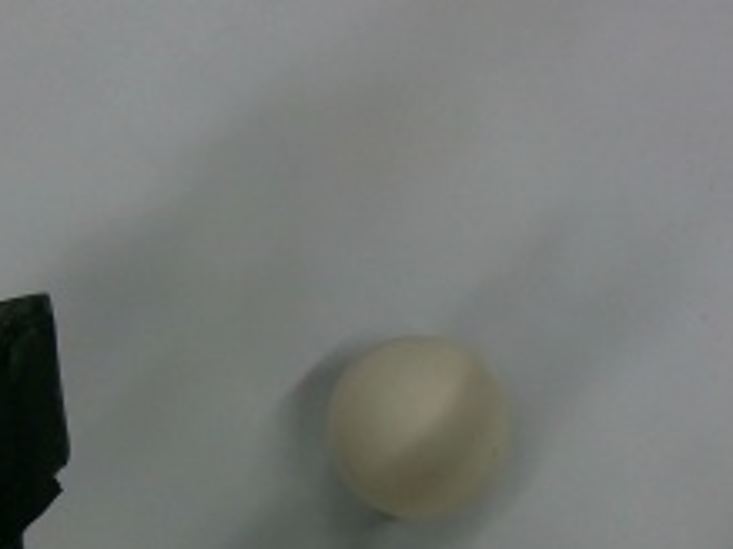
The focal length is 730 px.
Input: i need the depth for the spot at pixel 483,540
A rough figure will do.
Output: That's 0.17 m.
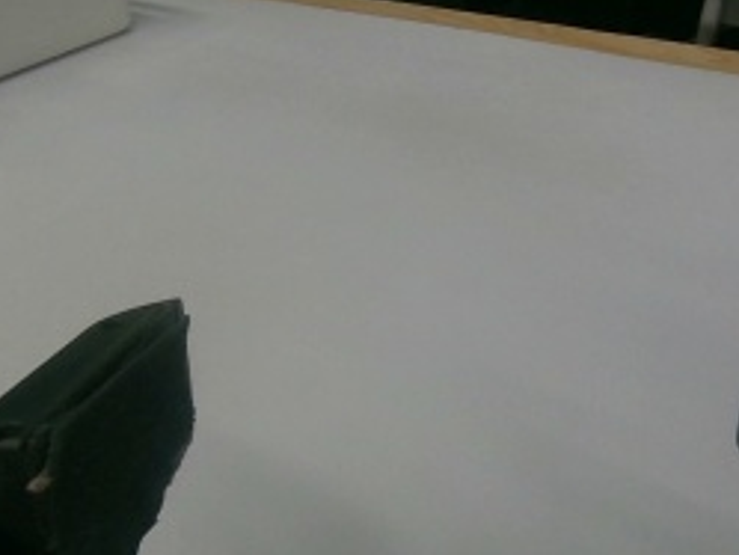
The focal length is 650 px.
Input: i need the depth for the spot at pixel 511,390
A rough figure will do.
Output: That's 0.20 m.
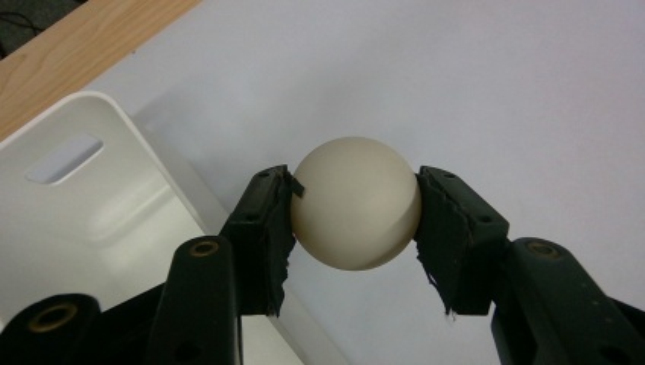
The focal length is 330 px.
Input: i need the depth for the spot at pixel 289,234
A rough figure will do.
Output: That's 0.10 m.
